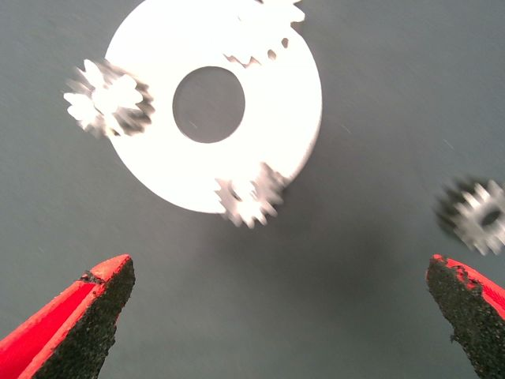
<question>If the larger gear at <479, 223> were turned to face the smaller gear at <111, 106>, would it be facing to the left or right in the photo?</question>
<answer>left</answer>
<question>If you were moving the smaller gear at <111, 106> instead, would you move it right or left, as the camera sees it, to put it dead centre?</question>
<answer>right</answer>
